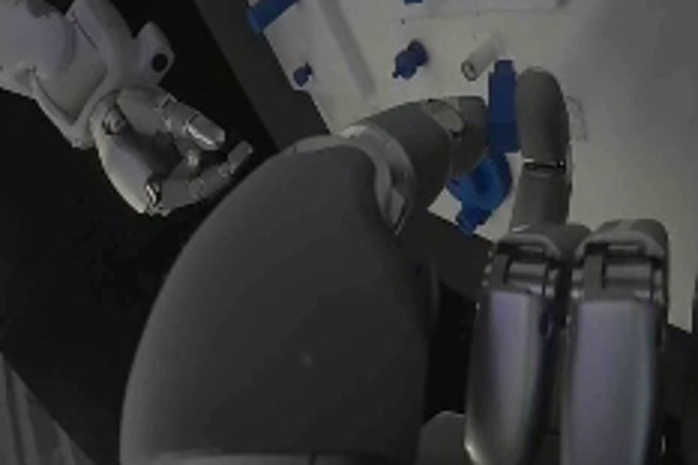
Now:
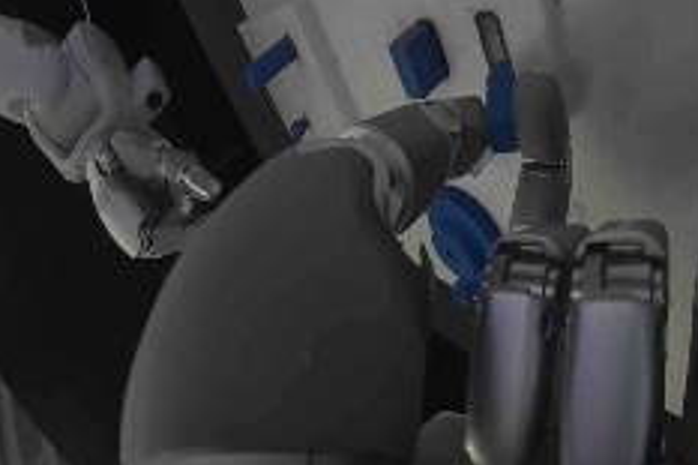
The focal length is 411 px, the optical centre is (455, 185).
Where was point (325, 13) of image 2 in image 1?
out of view
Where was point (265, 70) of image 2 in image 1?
[265, 13]
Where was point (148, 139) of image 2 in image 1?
[154, 95]
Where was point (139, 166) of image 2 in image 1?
[145, 122]
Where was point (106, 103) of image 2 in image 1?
[112, 66]
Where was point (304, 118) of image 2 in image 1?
[305, 64]
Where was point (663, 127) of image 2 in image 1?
[652, 1]
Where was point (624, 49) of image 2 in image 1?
out of view
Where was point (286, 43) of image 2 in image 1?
out of view
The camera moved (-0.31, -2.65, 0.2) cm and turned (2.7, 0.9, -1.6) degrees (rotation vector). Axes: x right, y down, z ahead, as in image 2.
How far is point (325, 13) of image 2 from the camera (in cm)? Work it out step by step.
In image 1: out of view, so can't triangulate
Depth by eye ~ 24.8 cm
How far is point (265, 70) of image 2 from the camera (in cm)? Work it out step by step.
In image 1: (265, 13)
Lens distortion: too large to triangulate
Depth by eye ~ 26.2 cm
